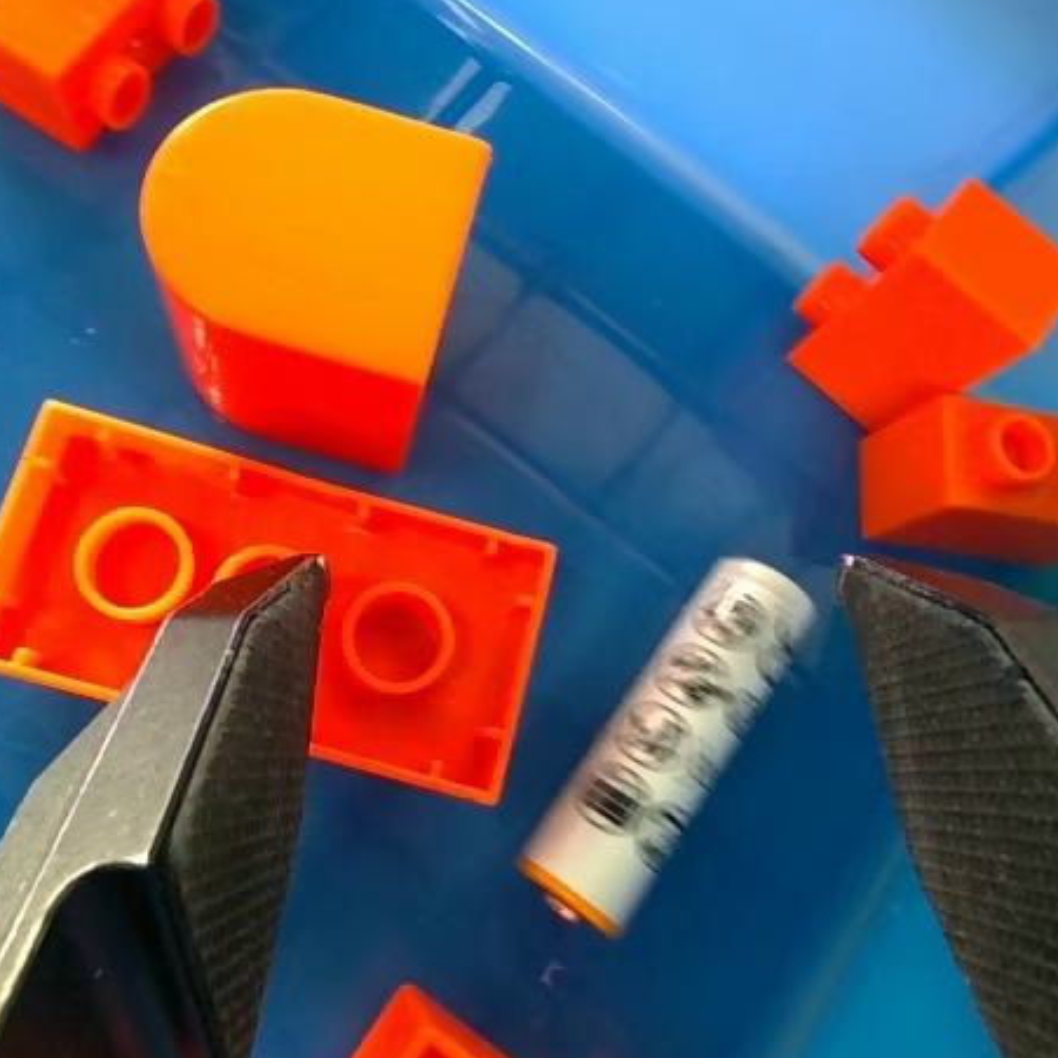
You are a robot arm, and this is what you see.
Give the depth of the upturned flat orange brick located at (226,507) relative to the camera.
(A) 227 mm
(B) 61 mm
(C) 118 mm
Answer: (C)
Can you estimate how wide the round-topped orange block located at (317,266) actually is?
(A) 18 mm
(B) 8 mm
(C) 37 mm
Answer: (C)
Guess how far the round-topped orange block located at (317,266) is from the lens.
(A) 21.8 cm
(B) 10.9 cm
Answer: (B)
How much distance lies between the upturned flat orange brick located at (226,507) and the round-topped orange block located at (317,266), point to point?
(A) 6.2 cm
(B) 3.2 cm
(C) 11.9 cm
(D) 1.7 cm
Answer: (B)
